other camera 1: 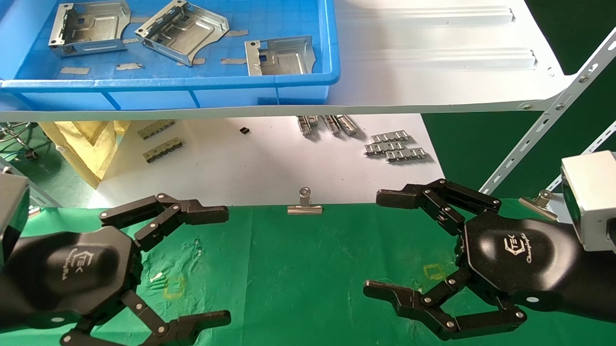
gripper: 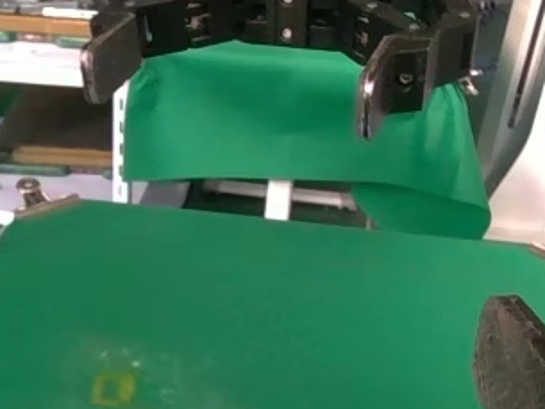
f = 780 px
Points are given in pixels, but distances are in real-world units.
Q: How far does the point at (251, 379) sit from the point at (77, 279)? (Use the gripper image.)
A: Roughly 0.188 m.
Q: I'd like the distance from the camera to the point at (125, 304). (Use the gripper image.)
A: Roughly 0.653 m.
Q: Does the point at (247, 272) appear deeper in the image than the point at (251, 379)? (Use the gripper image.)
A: Yep.
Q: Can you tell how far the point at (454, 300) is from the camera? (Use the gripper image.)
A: Roughly 0.719 m.
